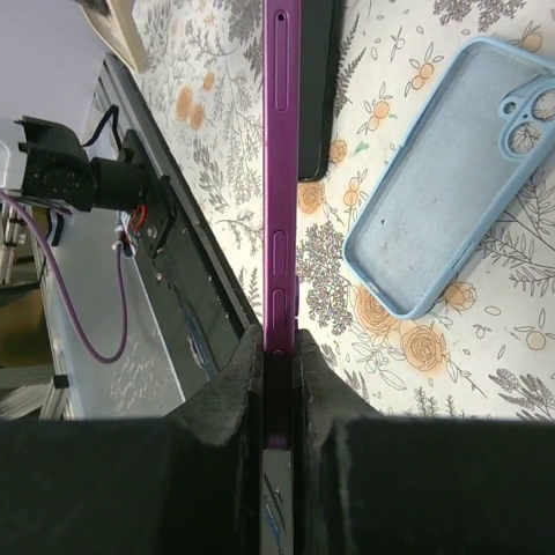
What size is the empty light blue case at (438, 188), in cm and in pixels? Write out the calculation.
Actual size ≈ 15.4 cm
Edges: (365, 284), (539, 57)
Size in pixels = √((539 − 365)² + (284 − 57)²) = 286 px
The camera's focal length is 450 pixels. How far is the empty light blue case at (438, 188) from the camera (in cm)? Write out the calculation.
Depth = focal length × actual size ÷ size in pixels = 450 × 15.4 ÷ 286 = 24.2 cm
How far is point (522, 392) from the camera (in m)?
0.226
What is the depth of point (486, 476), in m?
0.031
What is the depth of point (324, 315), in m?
0.334
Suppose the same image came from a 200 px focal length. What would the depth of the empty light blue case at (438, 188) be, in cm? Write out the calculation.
Depth = focal length × actual size ÷ size in pixels = 200 × 15.4 ÷ 286 = 10.8 cm
